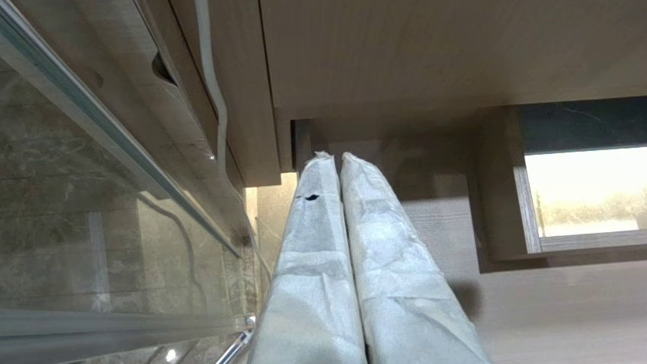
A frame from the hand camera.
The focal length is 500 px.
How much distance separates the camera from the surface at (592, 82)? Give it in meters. 0.338
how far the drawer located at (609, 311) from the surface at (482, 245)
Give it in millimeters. 132
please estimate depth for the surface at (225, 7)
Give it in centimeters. 21.5
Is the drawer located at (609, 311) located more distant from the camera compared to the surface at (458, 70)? Yes.
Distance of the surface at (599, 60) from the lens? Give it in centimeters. 30.7
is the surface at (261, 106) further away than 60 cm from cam No.
